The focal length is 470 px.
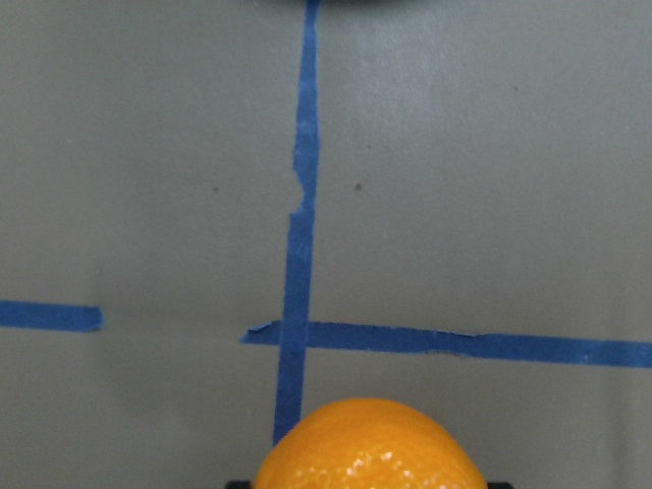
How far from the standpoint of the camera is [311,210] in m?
0.180

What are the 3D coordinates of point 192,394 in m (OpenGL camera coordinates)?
(-0.050, -0.056, -0.175)

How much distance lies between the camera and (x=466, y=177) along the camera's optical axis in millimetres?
183

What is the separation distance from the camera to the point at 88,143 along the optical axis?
18.0 centimetres

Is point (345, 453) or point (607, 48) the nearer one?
point (345, 453)

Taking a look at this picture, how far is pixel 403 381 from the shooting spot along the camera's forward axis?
0.177 m

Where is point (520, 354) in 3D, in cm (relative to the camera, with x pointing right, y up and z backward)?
(7.3, -4.2, -17.9)

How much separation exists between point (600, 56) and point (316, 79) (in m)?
0.114

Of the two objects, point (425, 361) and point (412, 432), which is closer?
point (412, 432)

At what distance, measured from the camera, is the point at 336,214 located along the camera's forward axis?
0.180m

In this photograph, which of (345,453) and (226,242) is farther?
(226,242)

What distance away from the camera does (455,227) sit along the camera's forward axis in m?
0.181

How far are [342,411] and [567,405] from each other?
0.089 meters

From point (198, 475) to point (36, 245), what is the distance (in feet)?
0.344

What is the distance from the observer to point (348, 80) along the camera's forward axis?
18.4 cm

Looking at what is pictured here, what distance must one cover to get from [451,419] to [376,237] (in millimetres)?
74

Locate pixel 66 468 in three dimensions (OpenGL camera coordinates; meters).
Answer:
(-0.096, -0.083, -0.172)

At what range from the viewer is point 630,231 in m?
0.183

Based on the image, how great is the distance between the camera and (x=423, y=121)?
0.183 metres

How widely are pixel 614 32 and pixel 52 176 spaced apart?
0.747 ft

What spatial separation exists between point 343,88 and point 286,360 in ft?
0.350
